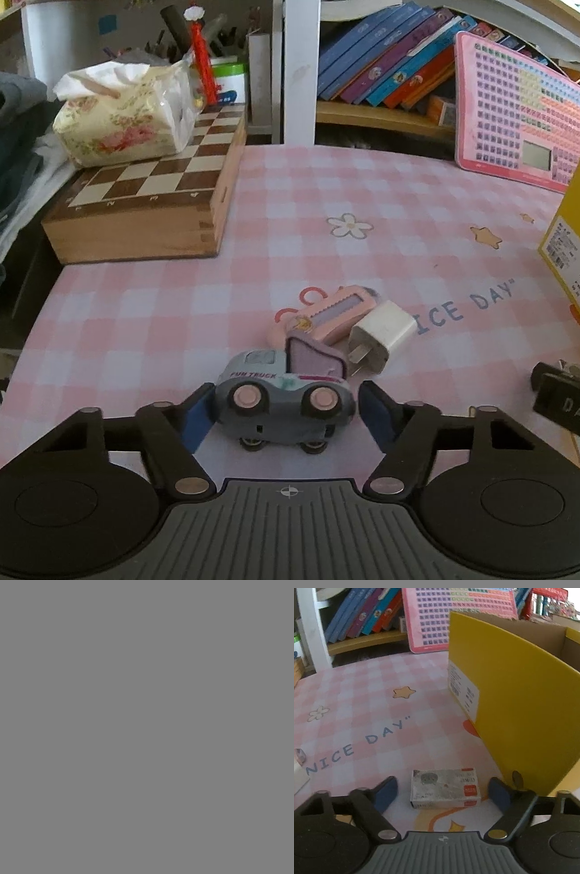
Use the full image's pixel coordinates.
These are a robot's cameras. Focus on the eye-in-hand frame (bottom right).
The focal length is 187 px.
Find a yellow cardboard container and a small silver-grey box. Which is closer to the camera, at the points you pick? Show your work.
Yellow cardboard container: pixel (523, 710), depth ≈ 11.7 cm
Small silver-grey box: pixel (445, 791), depth ≈ 14.8 cm
Depths: 11.7 < 14.8
Answer: yellow cardboard container
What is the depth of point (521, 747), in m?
0.129
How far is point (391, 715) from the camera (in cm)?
23.8
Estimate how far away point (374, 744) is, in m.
0.203
